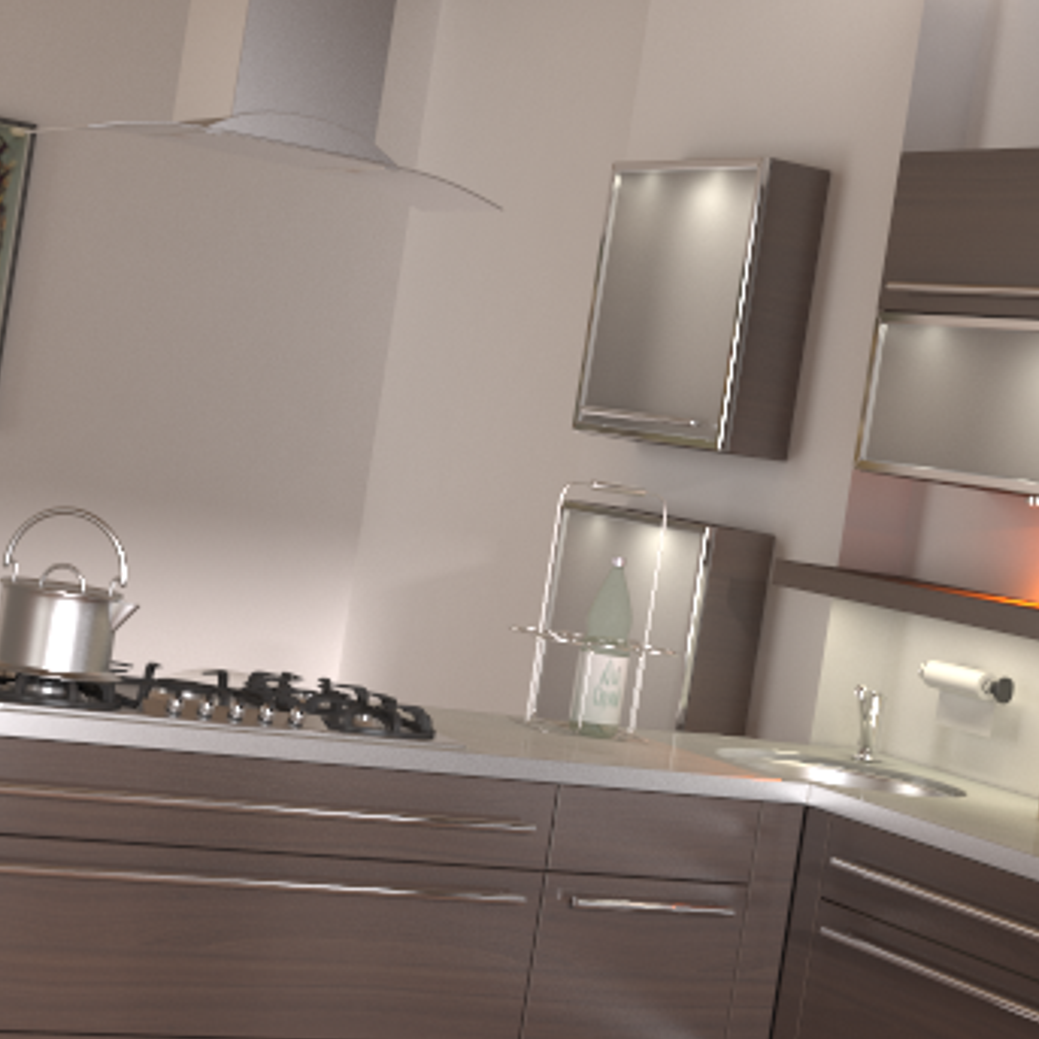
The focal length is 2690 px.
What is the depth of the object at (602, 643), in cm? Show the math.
Edge pixels: (619, 557), (595, 731)
Real size ≈ 31.5 cm
Apparent size = √((619 - 595)² + (731 - 557)²) = 176 px
Distance from the camera = focal length × real size / apparent size = 2690 × 31.5 / 176 = 481.4 cm
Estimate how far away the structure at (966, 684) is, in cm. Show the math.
Edge pixels: (920, 670), (1014, 692)
Real size ≈ 18.2 cm
Apparent size = √((1014 - 920)² + (692 - 670)²) = 97 px
Distance from the camera = focal length × real size / apparent size = 2690 × 18.2 / 97 = 504.7 cm
